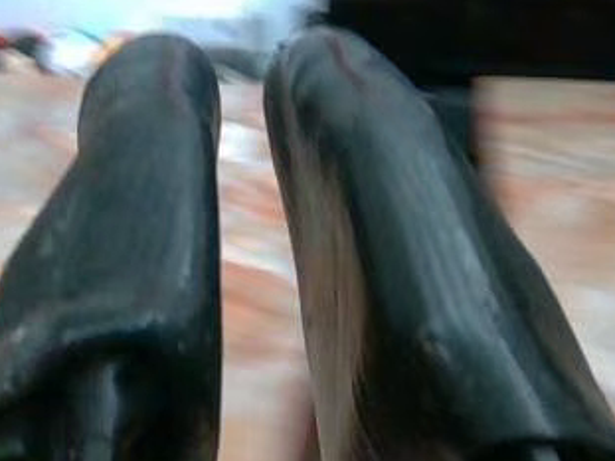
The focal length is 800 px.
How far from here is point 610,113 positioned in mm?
883

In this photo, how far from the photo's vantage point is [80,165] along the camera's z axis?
0.239 ft

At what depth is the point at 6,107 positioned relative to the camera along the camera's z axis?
817 millimetres

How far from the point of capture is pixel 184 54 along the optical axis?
87mm

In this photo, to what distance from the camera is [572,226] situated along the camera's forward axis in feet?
1.825

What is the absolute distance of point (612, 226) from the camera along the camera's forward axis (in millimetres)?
558

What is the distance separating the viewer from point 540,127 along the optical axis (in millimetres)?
838

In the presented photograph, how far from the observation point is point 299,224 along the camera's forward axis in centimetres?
8.7
